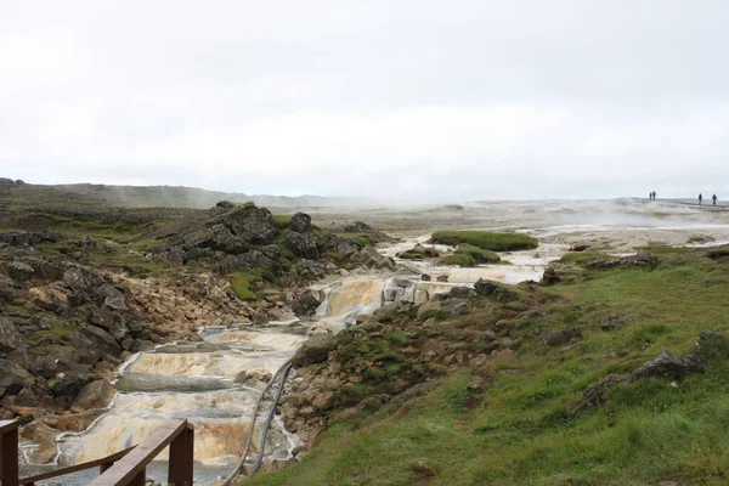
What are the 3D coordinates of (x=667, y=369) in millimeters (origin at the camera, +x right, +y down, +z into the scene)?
(5579, 2337, 10695)

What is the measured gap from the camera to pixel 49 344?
70.4ft

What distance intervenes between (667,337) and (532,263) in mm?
30049

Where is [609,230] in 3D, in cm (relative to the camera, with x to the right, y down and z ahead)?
(2849, -148, 6762)

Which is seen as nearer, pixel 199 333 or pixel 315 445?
pixel 315 445

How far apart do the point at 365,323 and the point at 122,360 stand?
397 inches

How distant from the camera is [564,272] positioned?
30.2m

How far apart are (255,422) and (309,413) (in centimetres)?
162

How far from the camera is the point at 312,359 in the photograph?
21.6 meters

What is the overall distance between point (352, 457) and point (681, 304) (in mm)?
13181

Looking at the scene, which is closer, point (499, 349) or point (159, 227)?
point (499, 349)

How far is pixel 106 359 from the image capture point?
75.7 feet

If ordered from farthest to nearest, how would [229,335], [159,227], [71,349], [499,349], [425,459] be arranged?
[159,227], [229,335], [71,349], [499,349], [425,459]

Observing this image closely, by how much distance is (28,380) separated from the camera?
18359mm

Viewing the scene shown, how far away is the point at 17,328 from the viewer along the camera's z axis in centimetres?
2173

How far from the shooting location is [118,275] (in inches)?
1302

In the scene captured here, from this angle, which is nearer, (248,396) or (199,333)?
(248,396)

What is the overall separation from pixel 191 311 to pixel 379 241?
3291 centimetres

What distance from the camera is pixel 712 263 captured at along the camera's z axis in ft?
81.8

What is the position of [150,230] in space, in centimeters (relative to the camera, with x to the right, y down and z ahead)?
(-2158, -128, 5847)

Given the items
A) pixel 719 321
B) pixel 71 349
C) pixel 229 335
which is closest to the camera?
pixel 719 321

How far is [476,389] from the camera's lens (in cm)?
1430

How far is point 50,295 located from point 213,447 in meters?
13.7
